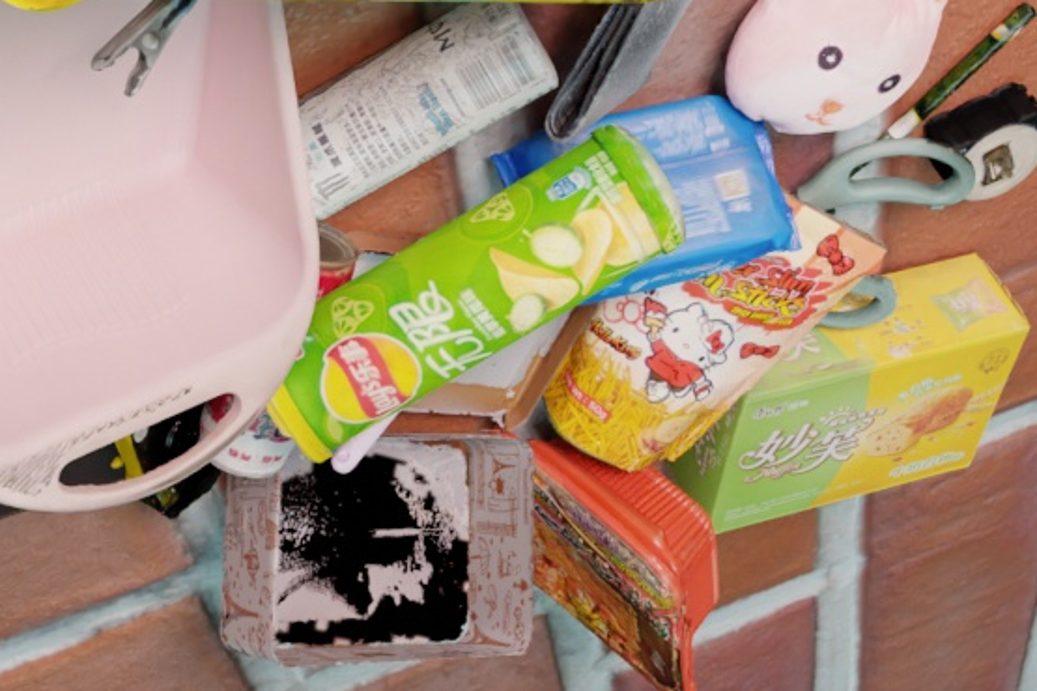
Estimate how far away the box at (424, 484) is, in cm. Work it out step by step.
Endpoints: (220, 484), (532, 484)
Actual span ≈ 18.2 cm
Apparent span = 532 - 220 = 312 px
Focal length ≈ 1710 px
Distance from the camera = focal length · actual span / apparent span = 1710 · 18.2 / 312 = 99.8 cm
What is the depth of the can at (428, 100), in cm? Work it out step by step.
Endpoints: (306, 160), (535, 31)
Actual span ≈ 12.8 cm
Apparent span = √((535 - 306)² + (160 - 31)²) = 263 px
Distance from the camera = focal length · actual span / apparent span = 1710 · 12.8 / 263 = 83.2 cm
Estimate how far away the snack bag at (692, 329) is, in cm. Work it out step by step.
Endpoints: (571, 445), (818, 210)
Actual span ≈ 20.2 cm
Apparent span = √((818 - 571)² + (445 - 210)²) = 341 px
Distance from the camera = focal length · actual span / apparent span = 1710 · 20.2 / 341 = 101.3 cm
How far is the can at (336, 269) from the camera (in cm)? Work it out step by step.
Endpoints: (350, 239), (241, 477)
Actual span ≈ 13.8 cm
Apparent span = √((350 - 241)² + (477 - 239)²) = 262 px
Distance from the camera = focal length · actual span / apparent span = 1710 · 13.8 / 262 = 90.1 cm
